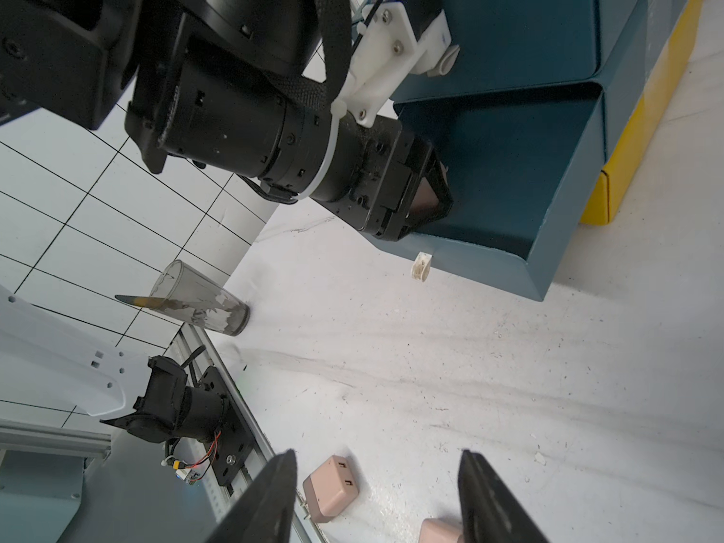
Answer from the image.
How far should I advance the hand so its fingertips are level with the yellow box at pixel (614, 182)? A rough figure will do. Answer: 22 cm.
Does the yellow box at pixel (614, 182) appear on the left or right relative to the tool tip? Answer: Right.
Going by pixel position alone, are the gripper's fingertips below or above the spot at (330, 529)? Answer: Above.
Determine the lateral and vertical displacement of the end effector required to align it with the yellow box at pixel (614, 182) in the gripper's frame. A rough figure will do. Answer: 20 cm to the right; 4 cm up.
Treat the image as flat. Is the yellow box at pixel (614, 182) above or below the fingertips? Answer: Above.
